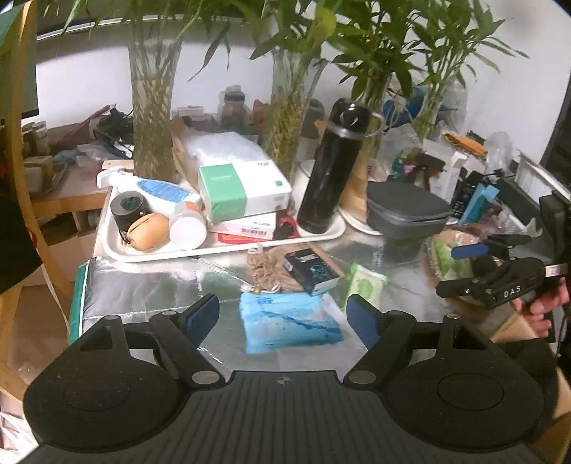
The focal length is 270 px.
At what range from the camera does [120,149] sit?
55.8 cm

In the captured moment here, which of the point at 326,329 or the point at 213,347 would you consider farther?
the point at 326,329

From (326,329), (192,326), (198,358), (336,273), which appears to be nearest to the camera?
(198,358)

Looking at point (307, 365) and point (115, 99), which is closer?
point (307, 365)

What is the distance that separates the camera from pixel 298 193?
56.9 cm

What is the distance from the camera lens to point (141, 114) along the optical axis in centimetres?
37.3

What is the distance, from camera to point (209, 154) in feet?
1.457

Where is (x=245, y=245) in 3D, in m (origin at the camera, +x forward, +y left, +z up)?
(0.398, 0.057, -0.013)

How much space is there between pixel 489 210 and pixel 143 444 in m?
0.781

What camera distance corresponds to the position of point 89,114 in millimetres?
688

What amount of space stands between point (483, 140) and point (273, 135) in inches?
46.19

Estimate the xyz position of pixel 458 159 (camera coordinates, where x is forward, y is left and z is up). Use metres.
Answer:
(0.567, -0.462, 0.205)

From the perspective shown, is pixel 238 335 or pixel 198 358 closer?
pixel 198 358

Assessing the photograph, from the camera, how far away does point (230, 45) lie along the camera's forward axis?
75.3cm

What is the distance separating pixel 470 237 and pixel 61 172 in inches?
45.21

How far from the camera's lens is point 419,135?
0.662m

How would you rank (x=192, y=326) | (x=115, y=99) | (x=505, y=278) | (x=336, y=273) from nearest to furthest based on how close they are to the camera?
(x=192, y=326)
(x=505, y=278)
(x=336, y=273)
(x=115, y=99)

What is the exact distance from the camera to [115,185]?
417 millimetres

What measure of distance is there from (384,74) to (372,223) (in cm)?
35.0

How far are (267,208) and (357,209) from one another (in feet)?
0.661

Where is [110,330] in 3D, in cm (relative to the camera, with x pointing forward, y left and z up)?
(7.7, 6.3, -3.4)

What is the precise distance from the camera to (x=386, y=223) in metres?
0.470

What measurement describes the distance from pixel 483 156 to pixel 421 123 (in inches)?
11.96
